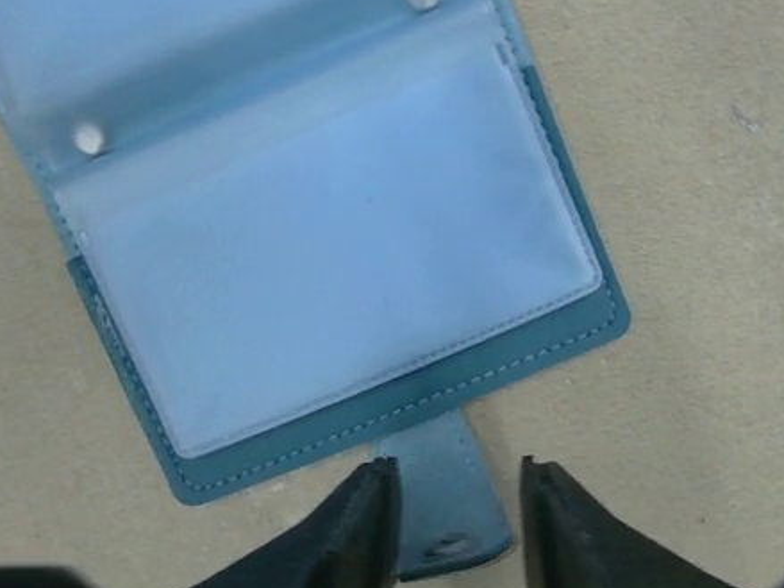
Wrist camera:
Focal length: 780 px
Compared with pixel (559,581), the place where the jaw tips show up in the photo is higher.
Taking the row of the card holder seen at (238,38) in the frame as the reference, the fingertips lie below it.
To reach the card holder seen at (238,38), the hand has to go left.
